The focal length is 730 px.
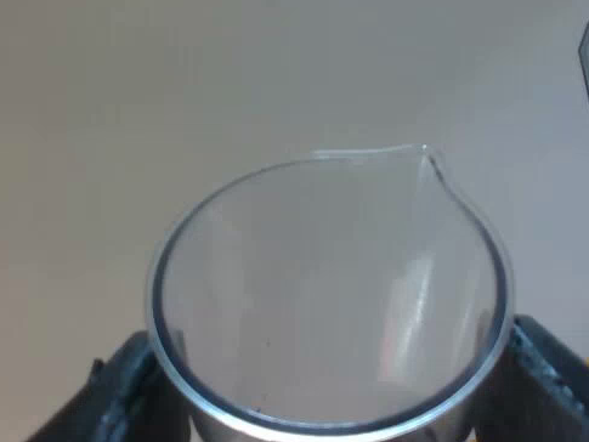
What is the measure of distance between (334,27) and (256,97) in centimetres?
8.8

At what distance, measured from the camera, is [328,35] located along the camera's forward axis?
610 millimetres

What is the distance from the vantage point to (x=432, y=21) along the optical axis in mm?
615

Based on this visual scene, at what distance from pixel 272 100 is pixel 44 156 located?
185 millimetres

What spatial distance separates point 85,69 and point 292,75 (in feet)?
0.538

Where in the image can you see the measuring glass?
[330, 299]

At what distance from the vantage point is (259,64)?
1.982 feet

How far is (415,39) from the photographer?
2.011ft

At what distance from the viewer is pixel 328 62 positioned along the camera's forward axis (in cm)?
60.8

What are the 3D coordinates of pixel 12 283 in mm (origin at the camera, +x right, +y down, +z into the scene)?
(-216, 48, 574)

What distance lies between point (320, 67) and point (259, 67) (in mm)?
50

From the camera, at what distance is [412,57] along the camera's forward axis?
61.2 centimetres

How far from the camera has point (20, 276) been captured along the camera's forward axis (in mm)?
575

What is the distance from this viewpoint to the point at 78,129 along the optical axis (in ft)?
1.922

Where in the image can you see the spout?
(429,157)

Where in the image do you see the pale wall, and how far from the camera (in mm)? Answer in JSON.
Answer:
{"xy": [154, 33], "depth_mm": 597}

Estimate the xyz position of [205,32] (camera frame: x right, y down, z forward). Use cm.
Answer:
(-7.2, -15.4, 60.2)
